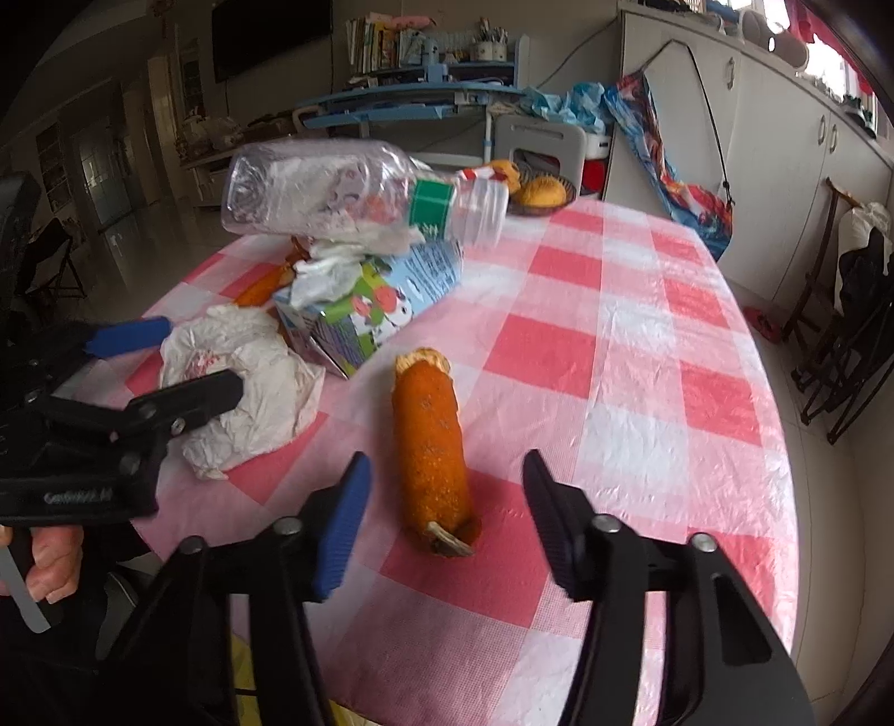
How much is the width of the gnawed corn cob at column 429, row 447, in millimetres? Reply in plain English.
Side to side, the width of the gnawed corn cob at column 429, row 447 is about 27 mm.
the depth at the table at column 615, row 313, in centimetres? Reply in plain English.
Along the camera's viewing axis, the table at column 615, row 313 is 21.7 cm out.
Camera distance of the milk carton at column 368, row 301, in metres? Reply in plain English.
The milk carton at column 368, row 301 appears at a camera distance of 0.170 m.
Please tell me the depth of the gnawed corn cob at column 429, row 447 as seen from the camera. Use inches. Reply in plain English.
The gnawed corn cob at column 429, row 447 has a depth from the camera of 5.0 in.
